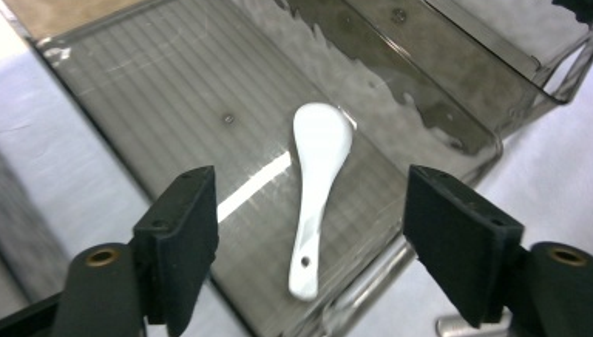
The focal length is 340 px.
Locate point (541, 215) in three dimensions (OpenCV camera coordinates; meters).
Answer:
(0.185, 0.036, 0.258)

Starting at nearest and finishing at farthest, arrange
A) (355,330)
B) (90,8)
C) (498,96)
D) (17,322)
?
(17,322), (355,330), (498,96), (90,8)

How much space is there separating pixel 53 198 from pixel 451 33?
0.853 feet

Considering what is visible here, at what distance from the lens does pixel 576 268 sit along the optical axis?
62 mm

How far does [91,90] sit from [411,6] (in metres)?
0.219

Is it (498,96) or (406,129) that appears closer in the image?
(498,96)

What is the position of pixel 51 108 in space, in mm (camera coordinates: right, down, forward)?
(-159, -39, 210)

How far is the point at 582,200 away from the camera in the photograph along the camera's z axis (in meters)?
0.272

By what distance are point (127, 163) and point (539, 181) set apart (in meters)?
0.306

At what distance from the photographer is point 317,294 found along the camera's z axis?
199mm

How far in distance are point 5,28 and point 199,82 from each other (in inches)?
5.48

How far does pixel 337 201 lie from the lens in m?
0.226

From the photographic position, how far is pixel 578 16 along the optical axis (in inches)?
11.25

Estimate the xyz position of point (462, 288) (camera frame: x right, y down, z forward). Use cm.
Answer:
(3.8, 2.7, 7.8)

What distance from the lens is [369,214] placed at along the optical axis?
0.744 ft

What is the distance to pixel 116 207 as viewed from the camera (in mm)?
195

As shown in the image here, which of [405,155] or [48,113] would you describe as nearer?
[48,113]

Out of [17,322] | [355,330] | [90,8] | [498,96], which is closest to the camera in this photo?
[17,322]

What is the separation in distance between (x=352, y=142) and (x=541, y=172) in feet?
0.526

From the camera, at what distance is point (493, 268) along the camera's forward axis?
69mm

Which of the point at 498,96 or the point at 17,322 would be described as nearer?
the point at 17,322

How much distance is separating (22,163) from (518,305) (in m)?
0.244

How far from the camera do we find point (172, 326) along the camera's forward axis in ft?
0.232
